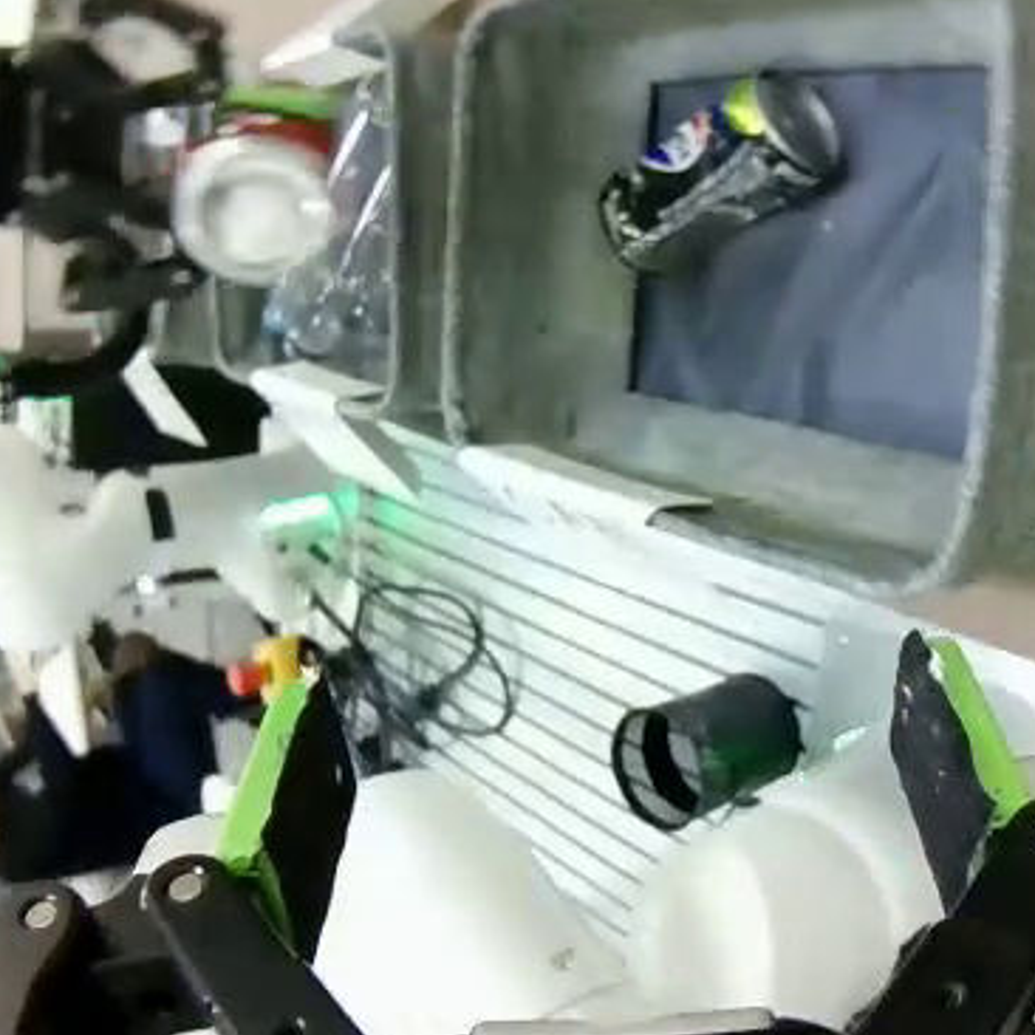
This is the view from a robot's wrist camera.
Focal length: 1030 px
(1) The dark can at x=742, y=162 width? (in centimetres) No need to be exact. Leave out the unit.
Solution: 5
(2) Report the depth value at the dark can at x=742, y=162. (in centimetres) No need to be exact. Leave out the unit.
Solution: 43
